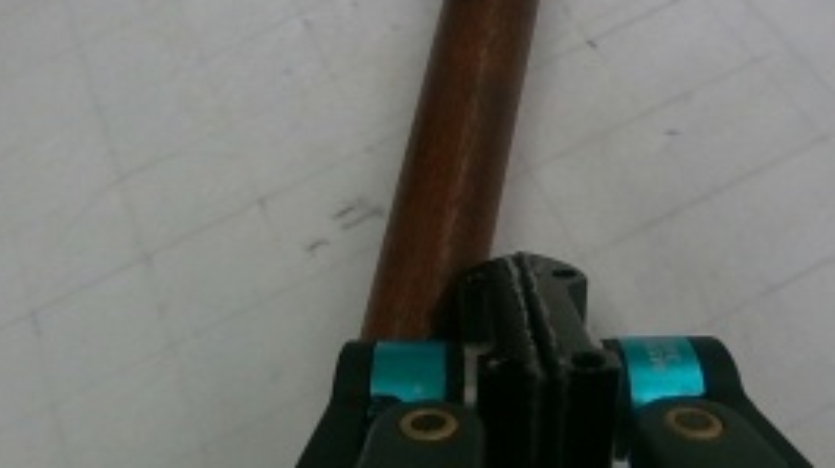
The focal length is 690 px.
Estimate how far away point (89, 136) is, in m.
0.139
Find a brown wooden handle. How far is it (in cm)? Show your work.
Location: (453, 174)
Edge pixels: (414, 116), (509, 139)
Apparent size = √((509 - 414)² + (139 - 116)²) = 98 px
True size ≈ 1.4 cm
Distance = focal length · true size / apparent size = 690 · 1.4 / 98 = 9.9 cm
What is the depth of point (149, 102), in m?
0.140
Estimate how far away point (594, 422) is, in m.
0.071
